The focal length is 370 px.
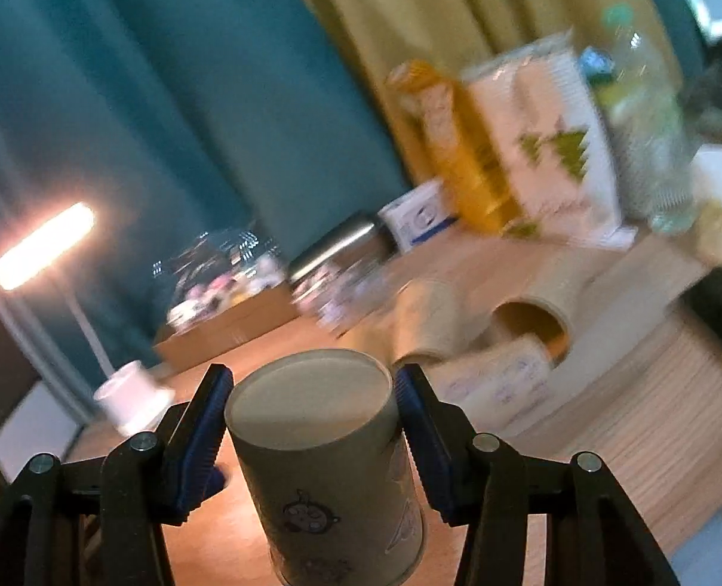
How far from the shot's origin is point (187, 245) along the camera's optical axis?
0.57 m

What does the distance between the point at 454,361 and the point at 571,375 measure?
0.10 metres

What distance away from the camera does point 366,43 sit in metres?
0.45

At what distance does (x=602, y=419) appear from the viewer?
20.8 cm

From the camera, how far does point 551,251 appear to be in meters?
0.40

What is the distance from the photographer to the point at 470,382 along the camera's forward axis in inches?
8.89

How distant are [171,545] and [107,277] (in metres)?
0.50

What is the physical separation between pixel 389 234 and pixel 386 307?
0.478 feet

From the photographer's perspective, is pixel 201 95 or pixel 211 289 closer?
pixel 201 95

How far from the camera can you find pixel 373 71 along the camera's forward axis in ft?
1.56

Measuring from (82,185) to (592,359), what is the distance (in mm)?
728

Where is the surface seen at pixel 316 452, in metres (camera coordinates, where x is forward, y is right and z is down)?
(0.087, -0.010, 0.040)

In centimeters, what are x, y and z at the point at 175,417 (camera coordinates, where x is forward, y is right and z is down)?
(8.7, -4.9, 3.5)

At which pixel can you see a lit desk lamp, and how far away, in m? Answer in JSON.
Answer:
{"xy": [45, 248], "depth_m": 0.322}

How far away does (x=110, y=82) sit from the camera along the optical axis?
1.385 feet

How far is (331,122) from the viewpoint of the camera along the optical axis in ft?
1.72

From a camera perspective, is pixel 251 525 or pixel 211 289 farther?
pixel 211 289

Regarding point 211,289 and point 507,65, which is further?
point 211,289
